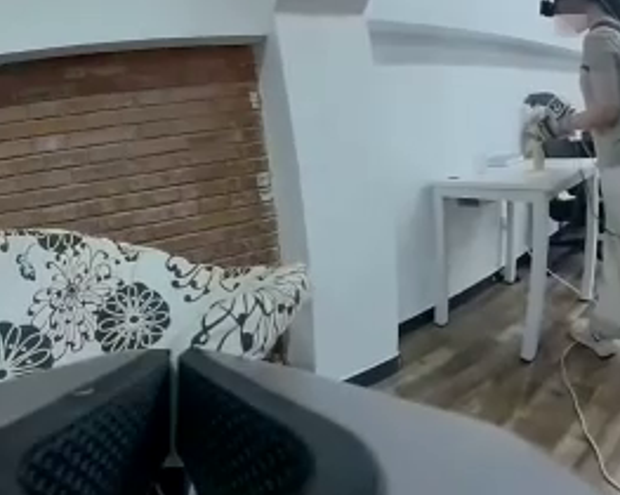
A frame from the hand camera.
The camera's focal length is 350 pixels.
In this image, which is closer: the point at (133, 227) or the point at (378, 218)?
point at (133, 227)
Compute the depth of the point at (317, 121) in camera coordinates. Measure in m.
1.23
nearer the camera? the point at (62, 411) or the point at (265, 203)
point at (62, 411)
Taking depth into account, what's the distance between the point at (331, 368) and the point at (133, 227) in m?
0.94
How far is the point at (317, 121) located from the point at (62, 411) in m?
1.27
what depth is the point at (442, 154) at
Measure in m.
1.97
